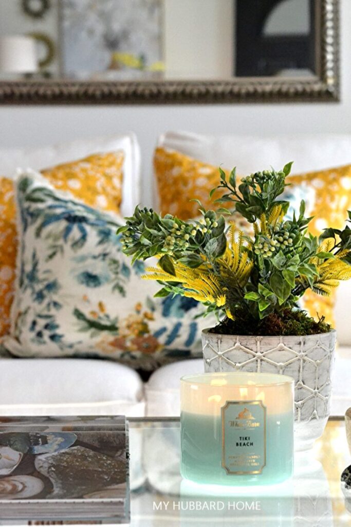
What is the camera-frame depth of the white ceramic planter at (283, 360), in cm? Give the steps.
Edges: (203, 363), (334, 363)
Real span parallel to the image plane ≈ 12.4 cm
Span in pixels = 334 - 203 = 131 px
Focal length ≈ 1450 px
Depth = focal length · real span / span in pixels = 1450 · 12.4 / 131 = 137.3 cm
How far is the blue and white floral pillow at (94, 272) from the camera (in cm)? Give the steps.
Edges: (10, 320), (213, 320)
Real span parallel to the image plane ≈ 29.1 cm
Span in pixels = 213 - 10 = 203 px
Depth = focal length · real span / span in pixels = 1450 · 29.1 / 203 = 207.9 cm
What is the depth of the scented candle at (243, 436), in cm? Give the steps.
Edges: (180, 428), (293, 428)
Real span parallel to the image plane ≈ 10.1 cm
Span in pixels = 293 - 180 = 113 px
Depth = focal length · real span / span in pixels = 1450 · 10.1 / 113 = 129.6 cm
